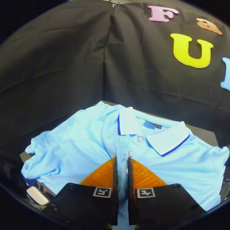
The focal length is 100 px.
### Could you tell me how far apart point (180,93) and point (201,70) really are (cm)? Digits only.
26.3

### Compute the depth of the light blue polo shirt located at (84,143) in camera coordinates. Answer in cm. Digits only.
18.4

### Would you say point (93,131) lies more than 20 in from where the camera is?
nope

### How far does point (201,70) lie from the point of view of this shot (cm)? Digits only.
45.2

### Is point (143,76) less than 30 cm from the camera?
nope

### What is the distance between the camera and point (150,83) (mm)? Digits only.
673

